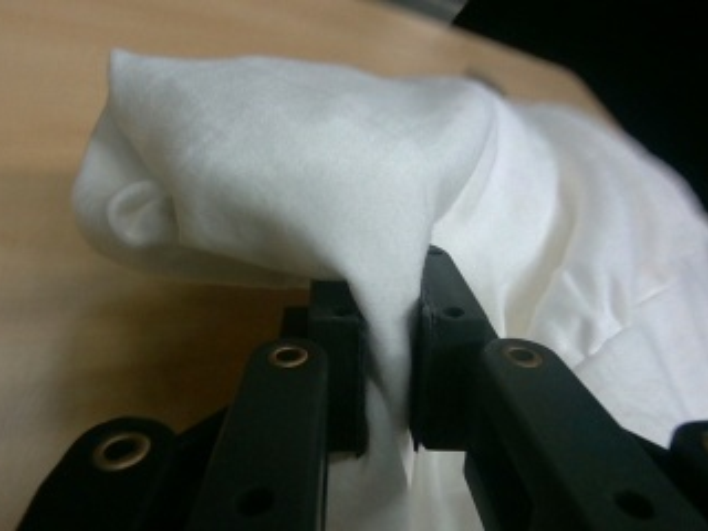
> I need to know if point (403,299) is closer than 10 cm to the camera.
Yes.
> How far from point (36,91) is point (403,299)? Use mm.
Around 176 mm.
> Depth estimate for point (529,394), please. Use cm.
Around 6.4 cm.
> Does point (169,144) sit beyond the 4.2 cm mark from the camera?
Yes.
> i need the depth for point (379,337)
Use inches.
Around 3.4 in.
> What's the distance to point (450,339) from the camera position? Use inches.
Around 3.1 in.
